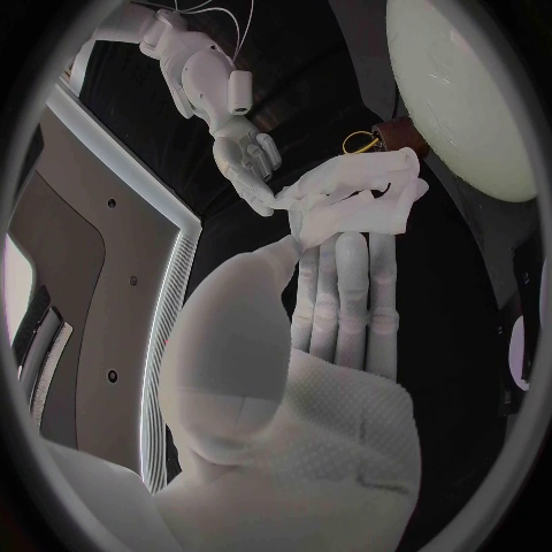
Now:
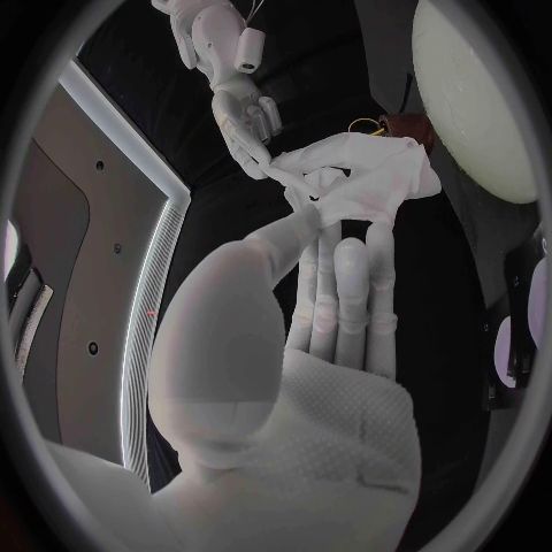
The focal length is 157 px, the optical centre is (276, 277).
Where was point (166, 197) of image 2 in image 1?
[177, 228]
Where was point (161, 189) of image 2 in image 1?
[172, 221]
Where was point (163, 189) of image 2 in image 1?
[174, 220]
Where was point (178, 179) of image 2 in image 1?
[188, 210]
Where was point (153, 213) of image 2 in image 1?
[166, 244]
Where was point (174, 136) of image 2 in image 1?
[180, 169]
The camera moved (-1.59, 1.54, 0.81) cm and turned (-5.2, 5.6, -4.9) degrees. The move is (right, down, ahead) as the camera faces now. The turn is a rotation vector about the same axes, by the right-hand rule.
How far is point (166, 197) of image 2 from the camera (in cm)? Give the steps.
In image 1: (177, 228)
Lens distortion: too large to triangulate
Depth ≈ 109.2 cm
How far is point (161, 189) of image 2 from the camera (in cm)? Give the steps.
In image 1: (172, 221)
Lens distortion: too large to triangulate
Depth ≈ 104.4 cm
